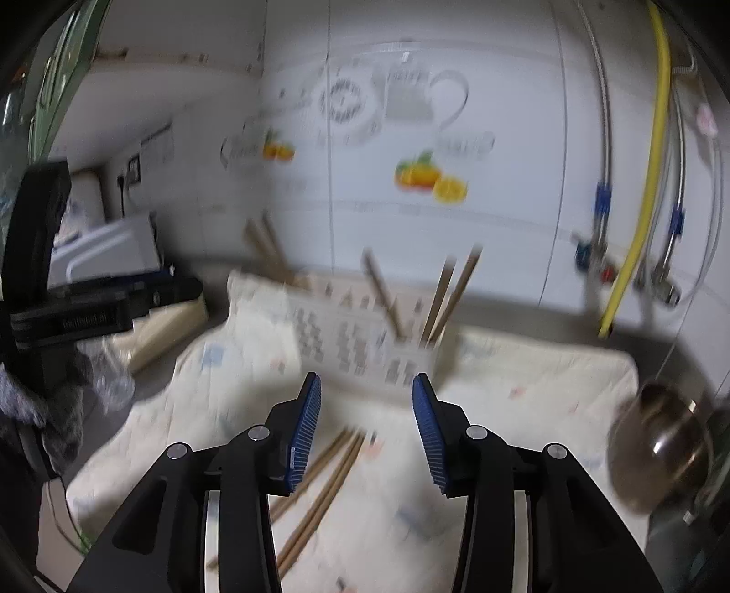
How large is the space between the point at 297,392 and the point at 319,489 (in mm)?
153

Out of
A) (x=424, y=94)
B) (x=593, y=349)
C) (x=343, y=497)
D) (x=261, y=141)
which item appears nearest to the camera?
(x=343, y=497)

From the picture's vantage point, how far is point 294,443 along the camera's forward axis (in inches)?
2.97

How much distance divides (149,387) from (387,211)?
48.8cm

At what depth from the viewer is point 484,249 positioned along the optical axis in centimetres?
35.8

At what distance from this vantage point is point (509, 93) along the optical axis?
23.9 centimetres

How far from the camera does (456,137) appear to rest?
298 mm

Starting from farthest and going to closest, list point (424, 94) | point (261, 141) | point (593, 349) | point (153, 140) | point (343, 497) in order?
point (153, 140) → point (261, 141) → point (593, 349) → point (424, 94) → point (343, 497)

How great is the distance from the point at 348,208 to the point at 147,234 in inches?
18.32

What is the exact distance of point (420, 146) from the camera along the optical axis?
320mm

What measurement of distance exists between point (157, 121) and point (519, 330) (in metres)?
0.872

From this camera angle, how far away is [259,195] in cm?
44.0

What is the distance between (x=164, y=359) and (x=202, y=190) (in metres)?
0.350

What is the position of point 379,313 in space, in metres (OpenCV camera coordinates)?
(0.016, 0.003, 0.285)

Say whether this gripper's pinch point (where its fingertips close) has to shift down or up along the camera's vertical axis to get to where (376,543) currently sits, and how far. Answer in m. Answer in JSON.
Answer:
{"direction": "down", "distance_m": 0.183}

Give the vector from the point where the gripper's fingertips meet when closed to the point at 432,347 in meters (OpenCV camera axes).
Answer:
(0.072, 0.004, 0.161)

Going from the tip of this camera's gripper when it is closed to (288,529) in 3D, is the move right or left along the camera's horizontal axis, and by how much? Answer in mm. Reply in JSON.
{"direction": "left", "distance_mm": 75}

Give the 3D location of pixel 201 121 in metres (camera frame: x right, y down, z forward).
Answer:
(-0.323, -0.376, 0.396)

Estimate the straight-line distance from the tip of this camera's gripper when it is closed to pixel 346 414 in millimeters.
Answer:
236

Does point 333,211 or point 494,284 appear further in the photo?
point 333,211

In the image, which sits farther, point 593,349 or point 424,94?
point 593,349

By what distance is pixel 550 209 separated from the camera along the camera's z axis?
11.58 inches

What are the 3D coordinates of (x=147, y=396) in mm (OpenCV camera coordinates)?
(-361, 144, 349)

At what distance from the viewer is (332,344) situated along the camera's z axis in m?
0.340

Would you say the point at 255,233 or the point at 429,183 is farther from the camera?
the point at 429,183

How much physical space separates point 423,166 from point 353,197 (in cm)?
11.3

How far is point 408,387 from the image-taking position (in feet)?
1.080
